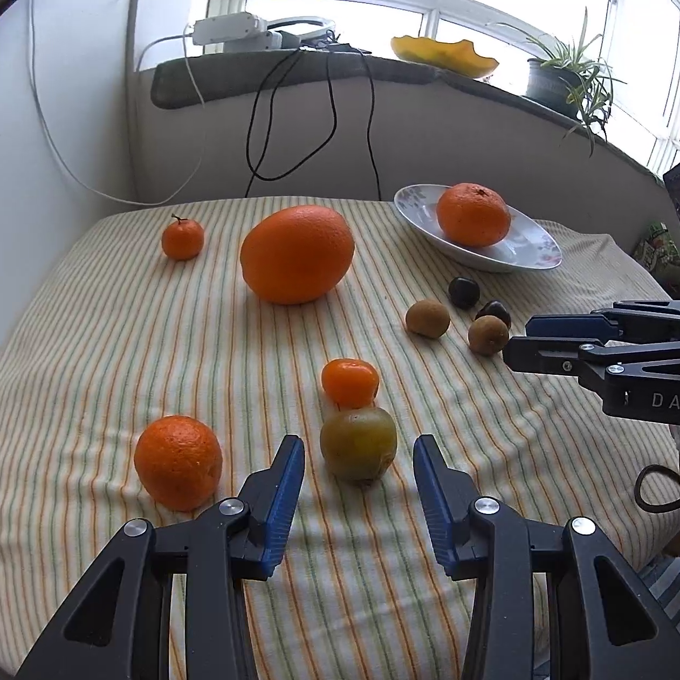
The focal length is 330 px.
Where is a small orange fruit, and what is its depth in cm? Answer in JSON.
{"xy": [350, 382], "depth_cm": 15.7}
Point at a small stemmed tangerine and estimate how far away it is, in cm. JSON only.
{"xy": [183, 239], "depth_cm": 23.0}
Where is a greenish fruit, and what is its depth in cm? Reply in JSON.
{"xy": [359, 451], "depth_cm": 12.7}
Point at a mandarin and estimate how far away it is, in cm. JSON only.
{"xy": [178, 461], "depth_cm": 10.5}
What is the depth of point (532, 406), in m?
0.183
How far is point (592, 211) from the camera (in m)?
0.578
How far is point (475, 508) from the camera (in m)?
0.074
